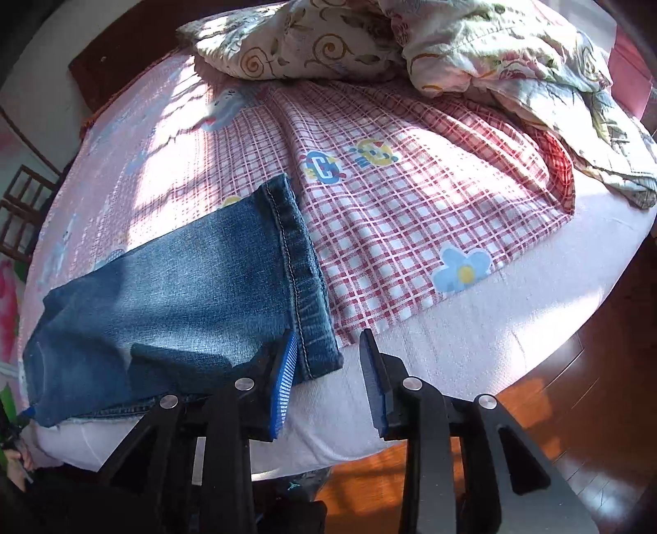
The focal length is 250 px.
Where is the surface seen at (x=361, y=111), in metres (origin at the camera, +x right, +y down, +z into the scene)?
(0.033, -0.166, 0.218)

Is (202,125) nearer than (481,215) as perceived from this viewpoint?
No

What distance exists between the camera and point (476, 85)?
16.4 cm

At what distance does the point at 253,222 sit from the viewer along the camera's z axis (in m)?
0.181

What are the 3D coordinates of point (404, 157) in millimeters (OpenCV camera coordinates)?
(63, -98, 188)

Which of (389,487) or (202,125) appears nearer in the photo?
(202,125)

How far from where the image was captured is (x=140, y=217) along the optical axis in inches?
9.87

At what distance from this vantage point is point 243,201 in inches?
7.41

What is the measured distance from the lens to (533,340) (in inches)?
5.15

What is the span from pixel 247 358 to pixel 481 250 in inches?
6.77

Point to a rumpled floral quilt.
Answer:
(472,54)

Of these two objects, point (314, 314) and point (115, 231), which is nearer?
point (314, 314)

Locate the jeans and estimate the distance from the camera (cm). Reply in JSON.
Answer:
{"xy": [185, 296], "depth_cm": 18.2}

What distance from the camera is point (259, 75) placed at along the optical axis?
28.6 cm

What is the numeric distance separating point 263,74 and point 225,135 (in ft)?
0.416

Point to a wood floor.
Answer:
[534, 411]

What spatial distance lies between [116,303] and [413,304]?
282mm

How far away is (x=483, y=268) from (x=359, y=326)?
0.092m

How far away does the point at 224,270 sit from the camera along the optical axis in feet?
0.594

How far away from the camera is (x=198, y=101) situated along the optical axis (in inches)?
14.07
